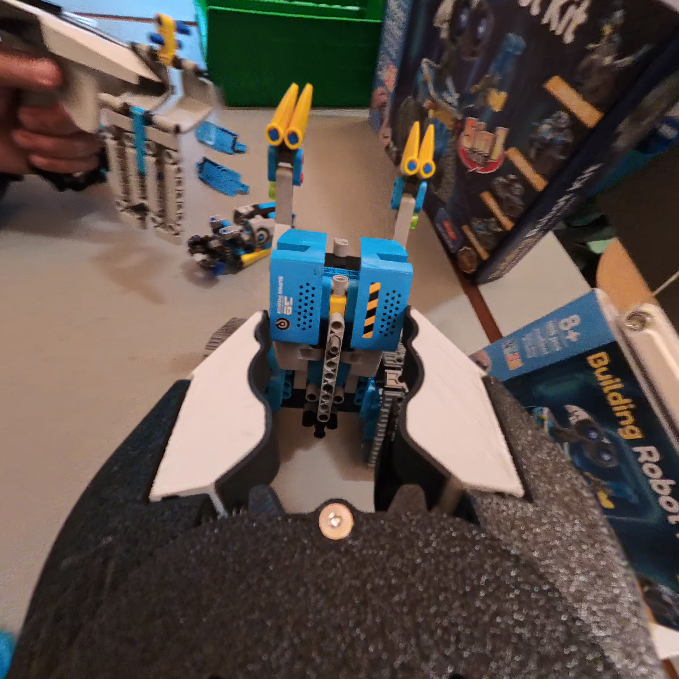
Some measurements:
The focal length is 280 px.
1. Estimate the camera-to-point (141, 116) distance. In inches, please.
7.1
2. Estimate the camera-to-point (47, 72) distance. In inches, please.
7.4
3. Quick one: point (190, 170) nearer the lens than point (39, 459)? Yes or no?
no
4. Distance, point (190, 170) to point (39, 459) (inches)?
12.9
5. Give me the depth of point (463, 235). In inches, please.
12.7
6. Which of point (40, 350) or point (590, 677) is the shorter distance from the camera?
point (590, 677)
